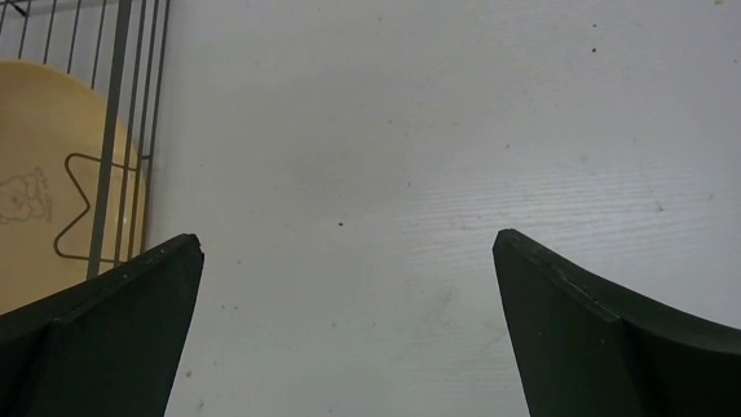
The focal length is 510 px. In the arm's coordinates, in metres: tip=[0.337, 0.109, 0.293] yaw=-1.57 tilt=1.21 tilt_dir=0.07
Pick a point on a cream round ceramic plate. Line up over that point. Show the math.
Cream round ceramic plate: pixel (21, 117)
Where the gripper would land: (425, 309)
Error right in the image ~ -0.283 m
Error up in the image ~ 0.137 m
Image right, in the arm's axes = (cos(yaw), sin(yaw)) = (cos(-1.57), sin(-1.57)) = (0.001, -1.000)
Image up, in the arm's axes = (-sin(yaw), cos(yaw)) = (1.000, 0.001)
Move = error right * image right + error up * image up = -0.283 * (0.001, -1.000) + 0.137 * (1.000, 0.001) = (0.137, 0.283) m
Target = tip + move = (0.337, 0.109) + (0.137, 0.283) = (0.474, 0.392) m
Distance to move = sqrt(0.137**2 + 0.283**2) = 0.314 m
Already lined up (within 0.02 m)? 0.314 >= 0.02, so no
